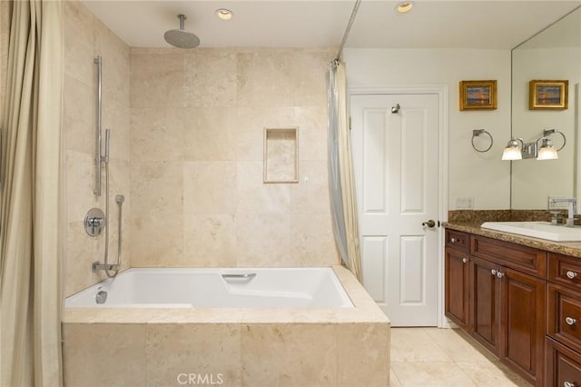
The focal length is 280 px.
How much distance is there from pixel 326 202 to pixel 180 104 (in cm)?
146

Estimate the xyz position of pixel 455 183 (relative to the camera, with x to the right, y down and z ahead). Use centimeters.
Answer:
(143, -8, 244)

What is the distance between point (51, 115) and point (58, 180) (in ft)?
1.03

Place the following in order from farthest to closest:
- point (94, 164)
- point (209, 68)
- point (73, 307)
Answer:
1. point (209, 68)
2. point (94, 164)
3. point (73, 307)

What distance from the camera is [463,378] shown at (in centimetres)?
179

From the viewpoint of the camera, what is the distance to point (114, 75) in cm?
214

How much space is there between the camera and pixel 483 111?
2424 millimetres

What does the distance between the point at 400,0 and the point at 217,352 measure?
7.51 ft

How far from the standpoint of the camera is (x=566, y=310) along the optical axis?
1369mm

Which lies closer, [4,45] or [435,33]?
[4,45]

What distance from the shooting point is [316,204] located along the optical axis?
93.6 inches

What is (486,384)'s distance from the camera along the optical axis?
5.71ft

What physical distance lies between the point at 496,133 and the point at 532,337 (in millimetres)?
1630

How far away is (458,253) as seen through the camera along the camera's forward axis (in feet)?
7.36

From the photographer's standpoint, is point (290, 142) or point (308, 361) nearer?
point (308, 361)

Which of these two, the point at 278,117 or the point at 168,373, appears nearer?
the point at 168,373

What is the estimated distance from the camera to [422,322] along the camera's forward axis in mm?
2459

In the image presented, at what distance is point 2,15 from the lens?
1355 mm

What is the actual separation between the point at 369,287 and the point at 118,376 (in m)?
1.87

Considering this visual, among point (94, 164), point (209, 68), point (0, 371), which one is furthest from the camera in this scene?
point (209, 68)

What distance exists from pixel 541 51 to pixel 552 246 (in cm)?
170

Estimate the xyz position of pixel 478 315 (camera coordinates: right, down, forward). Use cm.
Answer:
(134, 87, 201)

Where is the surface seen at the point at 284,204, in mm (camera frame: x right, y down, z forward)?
(-50, 96, 2373)
